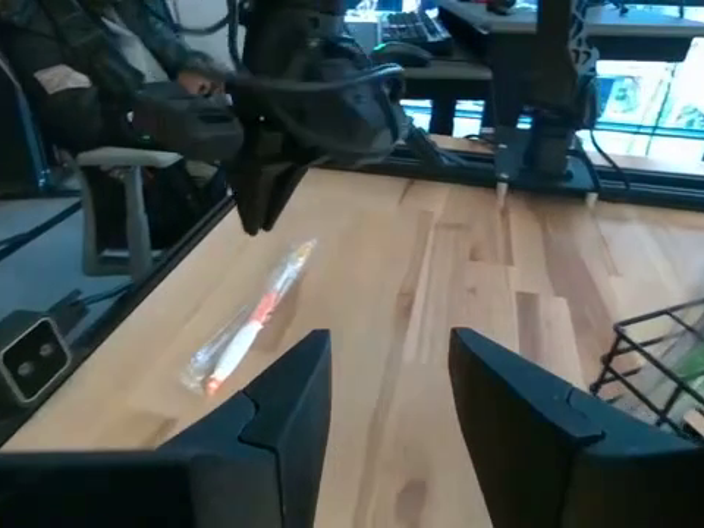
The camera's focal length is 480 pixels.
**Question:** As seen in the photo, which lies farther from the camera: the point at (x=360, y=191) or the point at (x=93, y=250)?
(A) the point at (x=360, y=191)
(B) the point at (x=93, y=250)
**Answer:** (B) the point at (x=93, y=250)

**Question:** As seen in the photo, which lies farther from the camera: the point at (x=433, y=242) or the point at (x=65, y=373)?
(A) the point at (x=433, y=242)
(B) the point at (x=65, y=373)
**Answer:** (A) the point at (x=433, y=242)

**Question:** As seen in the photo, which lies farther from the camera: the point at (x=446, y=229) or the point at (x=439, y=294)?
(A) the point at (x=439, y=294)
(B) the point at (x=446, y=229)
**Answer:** (B) the point at (x=446, y=229)

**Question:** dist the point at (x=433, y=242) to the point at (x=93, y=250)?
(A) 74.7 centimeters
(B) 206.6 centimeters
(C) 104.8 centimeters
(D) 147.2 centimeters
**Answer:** (C) 104.8 centimeters

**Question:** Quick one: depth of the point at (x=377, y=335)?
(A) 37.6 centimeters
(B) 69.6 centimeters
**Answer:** (A) 37.6 centimeters

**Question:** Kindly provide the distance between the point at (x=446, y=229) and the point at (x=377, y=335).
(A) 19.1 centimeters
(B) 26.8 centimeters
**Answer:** (A) 19.1 centimeters

